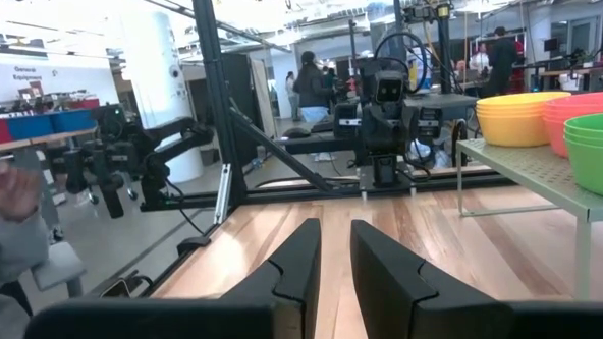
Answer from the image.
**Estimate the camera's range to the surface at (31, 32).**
Depth: 3.781 m.

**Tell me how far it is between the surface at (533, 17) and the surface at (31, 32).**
Straight line: 6.079 m.

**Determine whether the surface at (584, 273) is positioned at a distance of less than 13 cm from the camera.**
No

